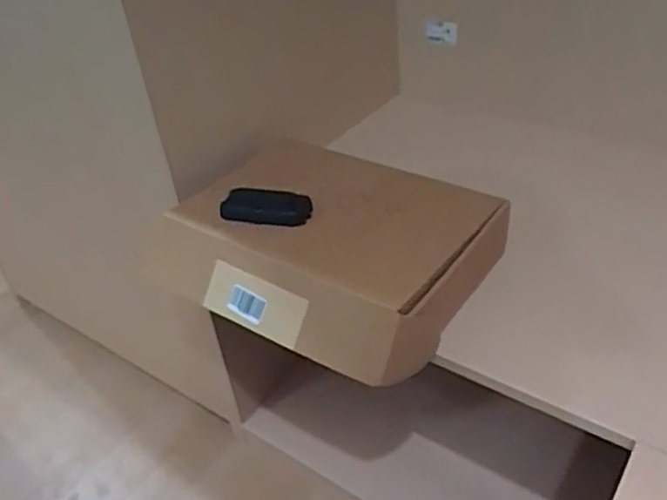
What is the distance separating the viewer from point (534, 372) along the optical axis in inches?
42.74

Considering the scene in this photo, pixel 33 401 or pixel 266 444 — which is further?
pixel 33 401

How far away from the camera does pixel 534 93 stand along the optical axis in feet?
4.168

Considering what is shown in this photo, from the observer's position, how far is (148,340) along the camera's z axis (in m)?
1.608

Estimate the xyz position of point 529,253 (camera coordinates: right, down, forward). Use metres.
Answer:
(0.379, 0.008, 1.196)

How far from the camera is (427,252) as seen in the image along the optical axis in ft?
2.407

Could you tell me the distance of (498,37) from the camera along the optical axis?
1314 mm

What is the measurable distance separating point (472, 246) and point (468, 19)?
0.700 metres

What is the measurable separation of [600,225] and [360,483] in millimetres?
661

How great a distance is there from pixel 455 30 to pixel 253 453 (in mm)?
898

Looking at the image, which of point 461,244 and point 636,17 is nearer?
point 461,244

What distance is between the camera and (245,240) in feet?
2.534

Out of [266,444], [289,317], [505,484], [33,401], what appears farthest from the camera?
[33,401]

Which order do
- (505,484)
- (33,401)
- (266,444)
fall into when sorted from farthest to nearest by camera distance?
(33,401) → (266,444) → (505,484)

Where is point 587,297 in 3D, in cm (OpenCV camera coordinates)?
(45.9, 8.6, 112.0)

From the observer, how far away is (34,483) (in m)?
1.187

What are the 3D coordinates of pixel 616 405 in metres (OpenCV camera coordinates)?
(0.445, 0.245, 0.977)

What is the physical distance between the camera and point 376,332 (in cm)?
63.3

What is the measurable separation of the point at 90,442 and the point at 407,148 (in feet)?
3.096

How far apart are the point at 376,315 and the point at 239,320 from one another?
183 mm

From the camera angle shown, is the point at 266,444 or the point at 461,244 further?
the point at 266,444

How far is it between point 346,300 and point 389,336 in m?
0.076

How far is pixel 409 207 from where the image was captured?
0.797 metres
